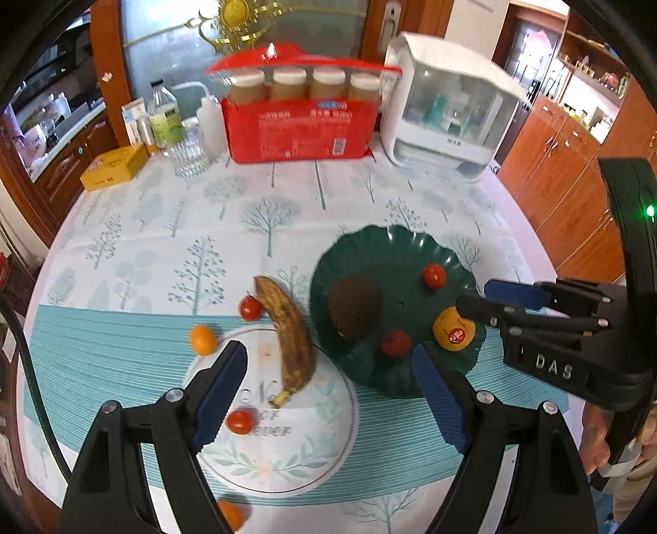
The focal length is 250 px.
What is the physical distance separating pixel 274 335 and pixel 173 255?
0.20 meters

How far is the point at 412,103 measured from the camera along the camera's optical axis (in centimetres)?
36.7

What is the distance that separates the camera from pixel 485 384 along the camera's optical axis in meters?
0.27

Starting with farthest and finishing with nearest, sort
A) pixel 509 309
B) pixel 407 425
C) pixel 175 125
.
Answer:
pixel 175 125, pixel 407 425, pixel 509 309

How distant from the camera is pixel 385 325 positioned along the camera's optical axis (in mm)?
300

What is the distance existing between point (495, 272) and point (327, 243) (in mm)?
298

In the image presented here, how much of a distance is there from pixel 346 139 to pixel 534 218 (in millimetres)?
1899

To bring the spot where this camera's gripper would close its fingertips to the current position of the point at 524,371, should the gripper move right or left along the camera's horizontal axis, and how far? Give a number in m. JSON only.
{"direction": "right", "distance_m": 0.094}

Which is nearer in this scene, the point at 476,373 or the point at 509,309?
the point at 509,309

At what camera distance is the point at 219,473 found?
19.5cm

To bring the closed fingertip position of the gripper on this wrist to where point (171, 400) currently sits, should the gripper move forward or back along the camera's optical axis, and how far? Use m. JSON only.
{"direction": "back", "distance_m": 0.064}

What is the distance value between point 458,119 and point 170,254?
1.898 ft

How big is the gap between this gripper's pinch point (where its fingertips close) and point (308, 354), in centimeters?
13.3

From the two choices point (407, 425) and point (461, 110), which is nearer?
point (407, 425)

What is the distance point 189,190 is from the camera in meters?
0.41

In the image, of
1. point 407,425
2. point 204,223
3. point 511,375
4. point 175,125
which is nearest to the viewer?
point 407,425

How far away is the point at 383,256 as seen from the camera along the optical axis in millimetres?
350

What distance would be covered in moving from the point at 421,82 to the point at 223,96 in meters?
0.35

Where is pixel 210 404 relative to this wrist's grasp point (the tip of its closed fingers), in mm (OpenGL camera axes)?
(-41, -9, 57)

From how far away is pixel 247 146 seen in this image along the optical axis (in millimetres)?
409

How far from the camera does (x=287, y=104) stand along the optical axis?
0.34 m

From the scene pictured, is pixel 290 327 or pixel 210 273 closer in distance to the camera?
pixel 290 327

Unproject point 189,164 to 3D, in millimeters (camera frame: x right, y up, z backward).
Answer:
(-275, 227, -413)

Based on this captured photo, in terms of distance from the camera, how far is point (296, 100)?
0.34 metres

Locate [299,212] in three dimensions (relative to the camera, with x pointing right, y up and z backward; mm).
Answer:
(-43, 105, -393)

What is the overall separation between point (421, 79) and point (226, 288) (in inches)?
18.73

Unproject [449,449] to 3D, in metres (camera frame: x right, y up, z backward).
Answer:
(0.149, -0.207, -0.228)
